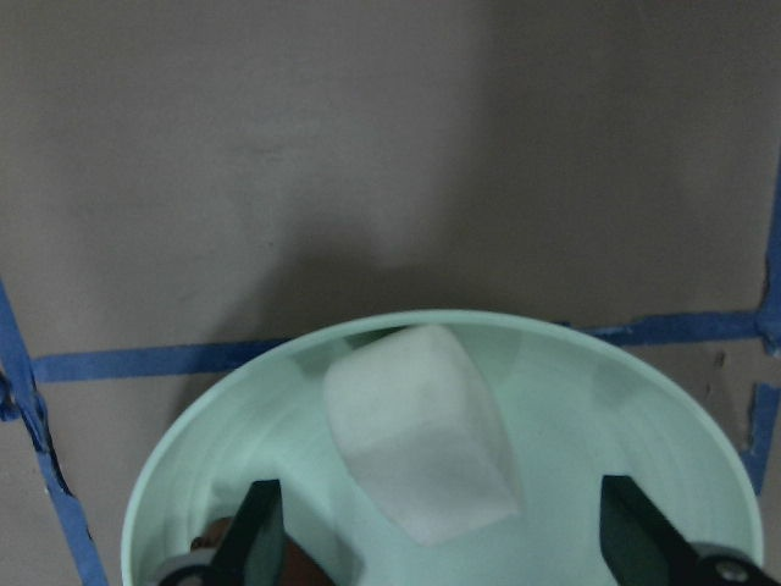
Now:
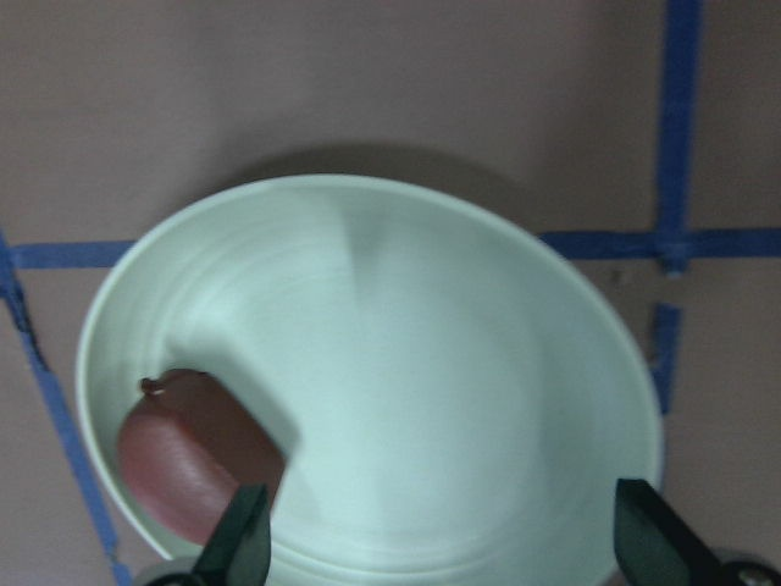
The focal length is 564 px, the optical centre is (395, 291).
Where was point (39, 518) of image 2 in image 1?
out of view
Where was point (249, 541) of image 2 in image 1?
on the gripper
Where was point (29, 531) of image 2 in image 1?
out of view
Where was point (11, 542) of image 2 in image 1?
out of view
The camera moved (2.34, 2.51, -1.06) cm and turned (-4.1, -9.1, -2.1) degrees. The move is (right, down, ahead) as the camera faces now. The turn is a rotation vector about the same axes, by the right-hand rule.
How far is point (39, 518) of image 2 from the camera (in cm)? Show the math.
Match in image 1: out of view, so can't triangulate
Depth ≈ 27.8 cm
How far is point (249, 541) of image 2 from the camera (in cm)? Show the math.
Match in image 1: it moves with the camera, so can't triangulate
Depth ≈ 12.6 cm
